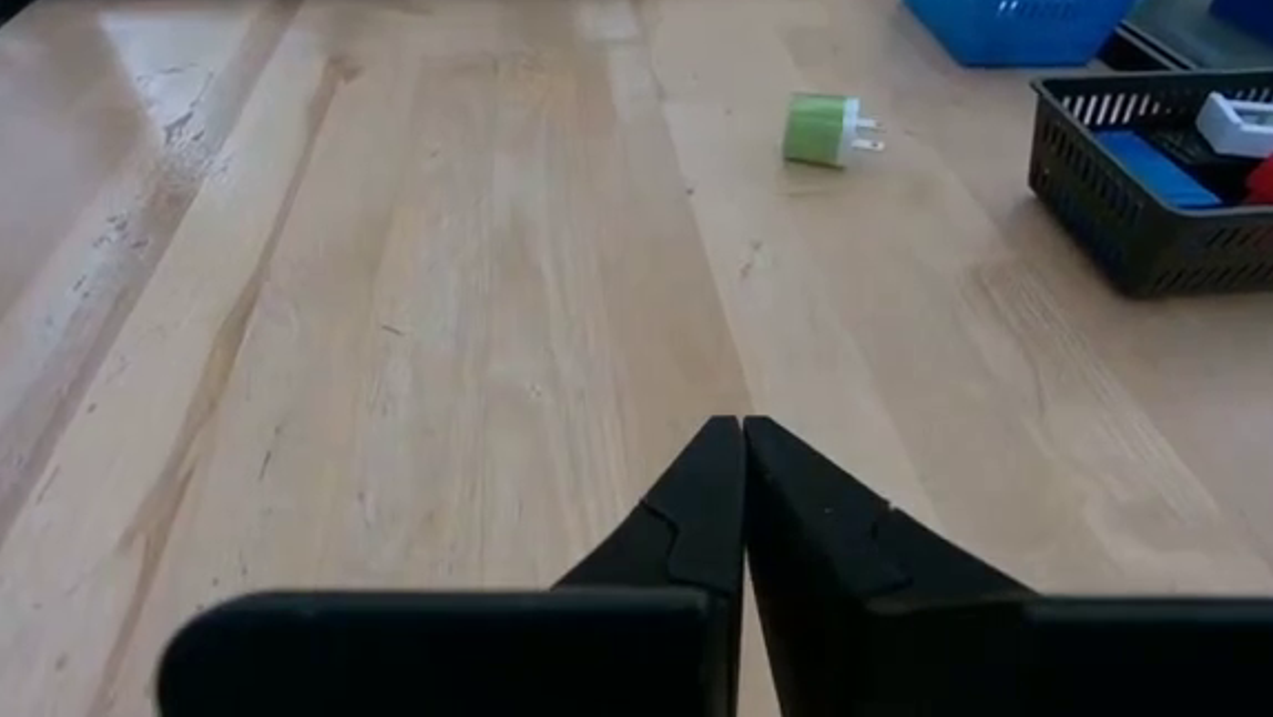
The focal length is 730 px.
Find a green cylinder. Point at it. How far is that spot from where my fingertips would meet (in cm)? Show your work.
Where the fingertips would meet: at (737, 446), depth ≈ 10.9 cm
Green cylinder: at (819, 132), depth ≈ 36.7 cm
Forward = object depth - fingertip depth = 36.7 - 10.9 = 25.8 cm
Right of the fingertips ≈ 6.7 cm
Down from the fingertips ≈ -11.5 cm
Total distance = √(forward² + right² + down²) = √(25.8² + 6.7² + (-11.5)²) = 29.0 cm
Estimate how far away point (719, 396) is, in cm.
26.4
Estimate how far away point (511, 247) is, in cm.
32.3
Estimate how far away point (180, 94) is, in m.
0.42
